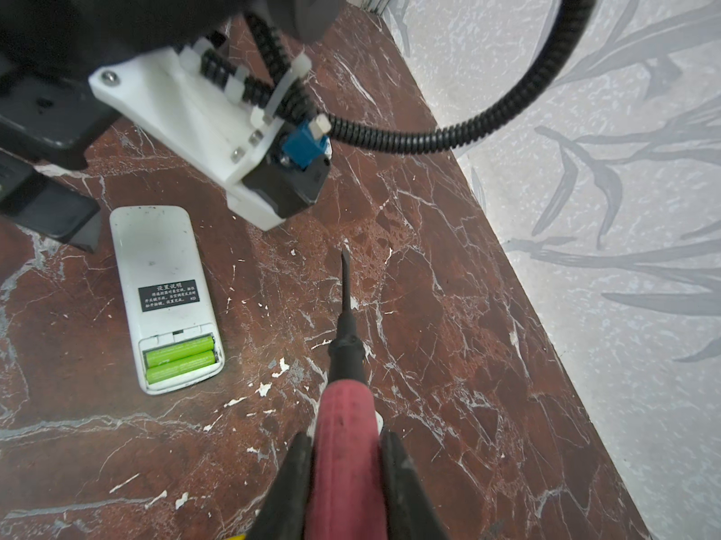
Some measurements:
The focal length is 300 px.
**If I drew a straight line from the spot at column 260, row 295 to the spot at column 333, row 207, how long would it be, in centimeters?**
Approx. 14.7 cm

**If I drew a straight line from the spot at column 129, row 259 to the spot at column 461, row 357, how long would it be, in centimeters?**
Approx. 36.5 cm

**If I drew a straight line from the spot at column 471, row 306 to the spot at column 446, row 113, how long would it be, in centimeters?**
Approx. 41.1 cm

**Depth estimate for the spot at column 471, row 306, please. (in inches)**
Approx. 17.8 in

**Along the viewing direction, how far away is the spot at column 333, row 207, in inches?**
Approx. 14.6 in

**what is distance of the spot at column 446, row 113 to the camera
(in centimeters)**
Approx. 65.4 cm

